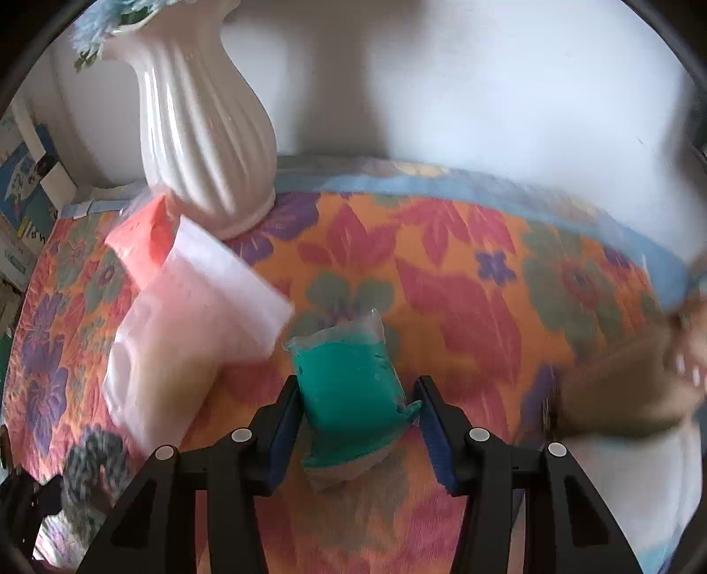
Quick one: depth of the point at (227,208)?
14 centimeters

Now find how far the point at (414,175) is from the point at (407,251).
10 centimeters

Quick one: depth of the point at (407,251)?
16 centimeters

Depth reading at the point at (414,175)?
21 centimeters

